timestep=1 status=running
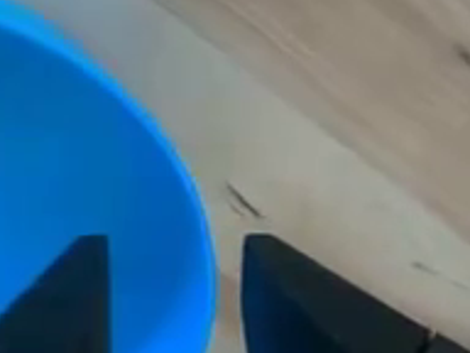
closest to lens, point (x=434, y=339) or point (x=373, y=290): point (x=434, y=339)
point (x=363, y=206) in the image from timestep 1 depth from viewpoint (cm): 20.0
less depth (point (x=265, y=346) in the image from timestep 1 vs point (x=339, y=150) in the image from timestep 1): point (x=265, y=346) in the image from timestep 1
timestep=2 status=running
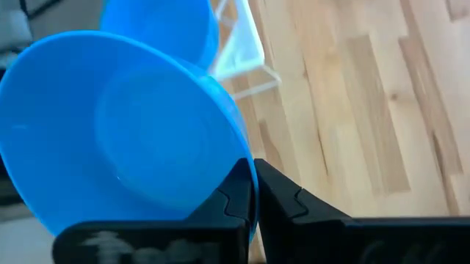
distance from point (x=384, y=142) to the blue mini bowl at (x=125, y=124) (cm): 31.9
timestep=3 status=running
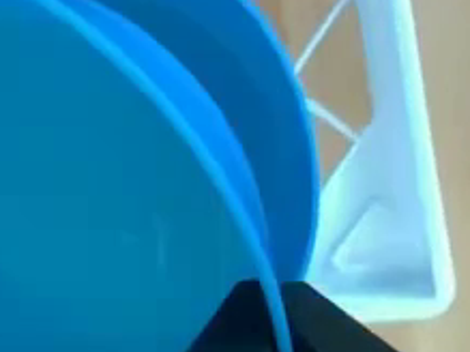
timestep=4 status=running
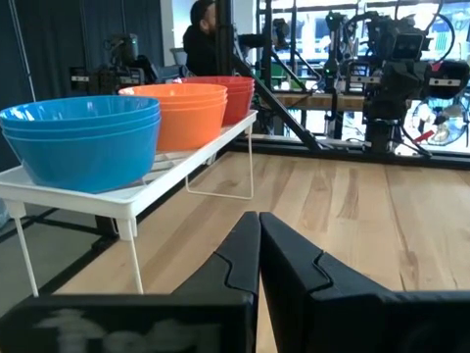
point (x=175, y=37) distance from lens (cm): 346.5
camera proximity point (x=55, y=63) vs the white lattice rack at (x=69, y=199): white lattice rack at (x=69, y=199)
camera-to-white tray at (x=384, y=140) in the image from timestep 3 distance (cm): 18.7
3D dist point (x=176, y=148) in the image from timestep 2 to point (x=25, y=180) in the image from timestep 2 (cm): 7.6
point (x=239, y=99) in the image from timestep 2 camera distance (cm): 38.5
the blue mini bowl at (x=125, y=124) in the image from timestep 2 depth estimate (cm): 14.3
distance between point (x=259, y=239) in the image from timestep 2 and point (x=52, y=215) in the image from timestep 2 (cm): 32.1
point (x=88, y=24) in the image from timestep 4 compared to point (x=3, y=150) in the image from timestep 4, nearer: point (x=3, y=150) in the image from timestep 4
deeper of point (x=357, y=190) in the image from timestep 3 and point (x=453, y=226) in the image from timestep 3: point (x=453, y=226) in the image from timestep 3
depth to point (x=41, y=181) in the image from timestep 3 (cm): 13.5
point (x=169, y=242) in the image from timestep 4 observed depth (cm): 43.8
